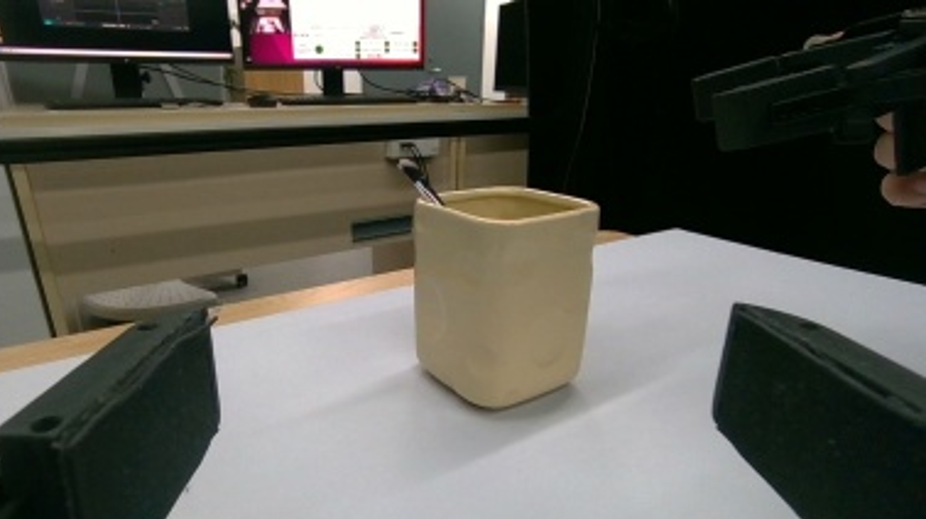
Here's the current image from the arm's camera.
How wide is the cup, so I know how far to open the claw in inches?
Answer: The estimated width of the cup is 3.9 inches.
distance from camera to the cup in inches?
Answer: The range from the camera to the cup is 10.5 inches.
